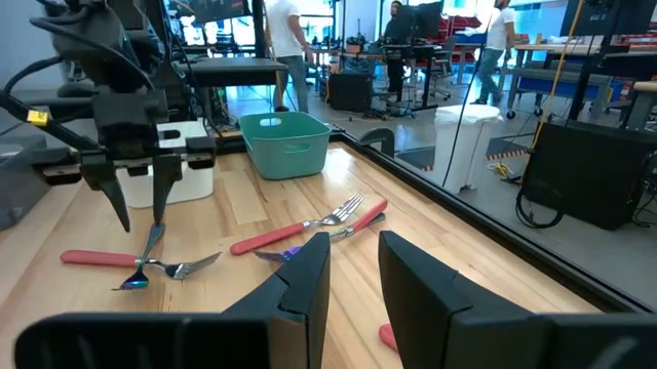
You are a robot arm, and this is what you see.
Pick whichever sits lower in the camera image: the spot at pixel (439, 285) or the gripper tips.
the spot at pixel (439, 285)
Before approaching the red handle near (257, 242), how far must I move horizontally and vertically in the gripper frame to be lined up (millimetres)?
95 millimetres to the left, then 149 millimetres down
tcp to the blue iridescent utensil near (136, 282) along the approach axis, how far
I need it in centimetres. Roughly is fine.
about 18 centimetres
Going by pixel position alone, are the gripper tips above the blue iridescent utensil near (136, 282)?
yes
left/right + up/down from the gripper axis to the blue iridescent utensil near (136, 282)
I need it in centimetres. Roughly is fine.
20 centimetres to the left, then 15 centimetres down
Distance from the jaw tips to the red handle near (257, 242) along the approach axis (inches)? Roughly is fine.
about 10 inches
